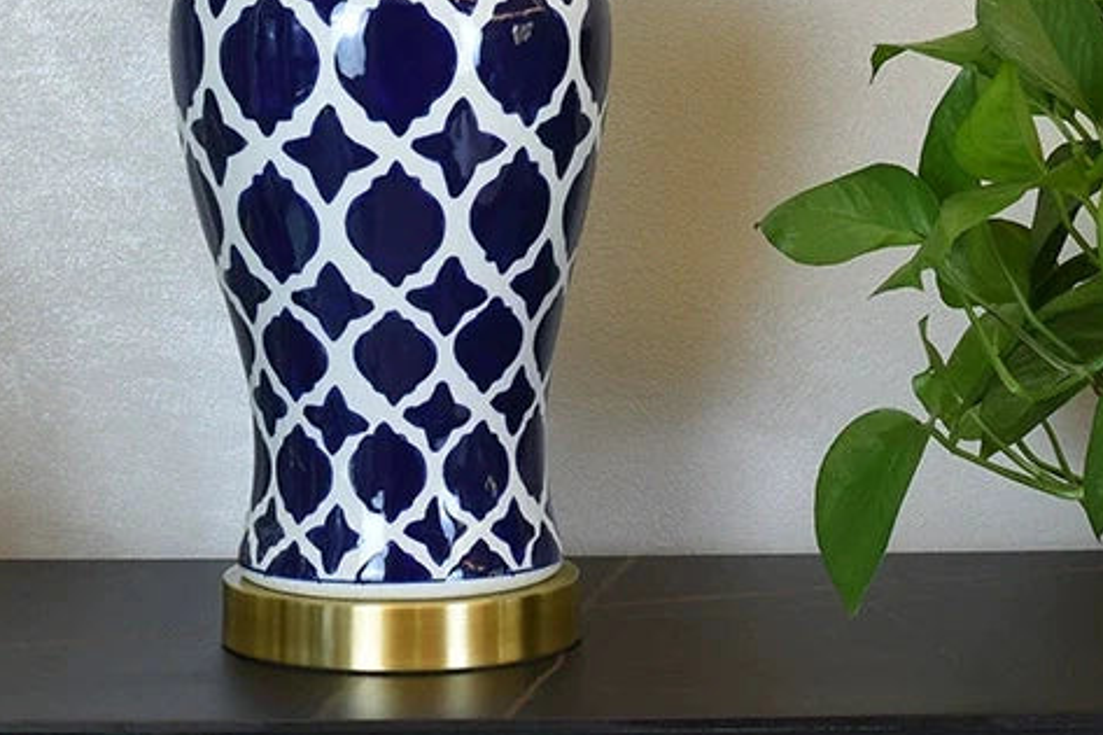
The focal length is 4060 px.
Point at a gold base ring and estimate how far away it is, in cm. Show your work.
Position in the image: (399, 624)
Opposite edges: (222, 628), (577, 624)
Size in pixels = √((577 − 222)² + (628 − 624)²) = 355 px
Real size ≈ 14.0 cm
Depth = focal length × real size / size in pixels = 4060 × 14.0 / 355 = 160.1 cm
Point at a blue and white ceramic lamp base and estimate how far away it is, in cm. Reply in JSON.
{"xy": [395, 204], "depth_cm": 156.8}
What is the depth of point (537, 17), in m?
1.577
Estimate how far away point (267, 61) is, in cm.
157.3
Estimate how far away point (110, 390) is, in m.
1.845
